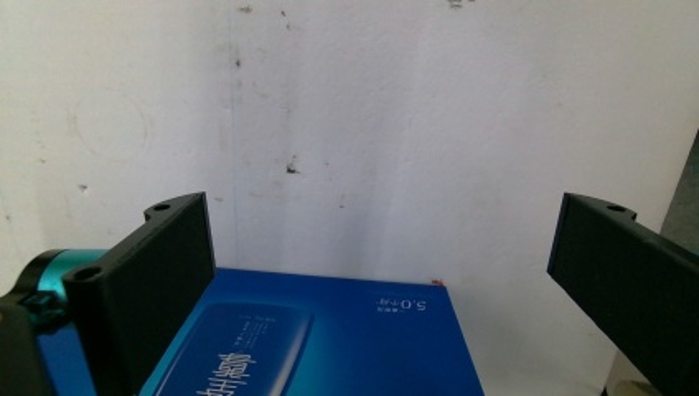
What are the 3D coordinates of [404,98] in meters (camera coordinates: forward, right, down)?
(0.232, 0.036, -0.065)

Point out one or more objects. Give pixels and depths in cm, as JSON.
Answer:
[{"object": "carton", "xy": [330, 339], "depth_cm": 20.7}, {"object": "white sheet", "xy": [371, 124], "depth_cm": 23.9}]

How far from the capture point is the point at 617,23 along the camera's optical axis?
0.695ft

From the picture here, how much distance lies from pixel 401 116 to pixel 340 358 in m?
0.15

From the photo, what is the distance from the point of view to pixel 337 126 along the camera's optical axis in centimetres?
24.0

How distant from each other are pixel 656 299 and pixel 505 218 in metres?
0.19

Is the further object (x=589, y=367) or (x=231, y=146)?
(x=589, y=367)

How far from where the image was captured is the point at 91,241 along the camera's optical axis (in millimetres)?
279

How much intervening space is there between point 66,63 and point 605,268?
31.0cm

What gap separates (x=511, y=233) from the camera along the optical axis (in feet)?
0.85

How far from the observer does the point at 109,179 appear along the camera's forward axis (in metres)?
0.26

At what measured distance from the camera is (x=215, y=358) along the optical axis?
0.18 m

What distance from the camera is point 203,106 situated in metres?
0.24

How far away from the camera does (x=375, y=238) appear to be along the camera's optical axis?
26.5cm

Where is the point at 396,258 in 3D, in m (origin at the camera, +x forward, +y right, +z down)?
(0.269, 0.035, 0.045)

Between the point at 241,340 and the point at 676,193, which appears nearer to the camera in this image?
the point at 241,340

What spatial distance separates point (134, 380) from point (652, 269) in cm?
10.1

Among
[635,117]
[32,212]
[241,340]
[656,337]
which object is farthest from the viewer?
[32,212]
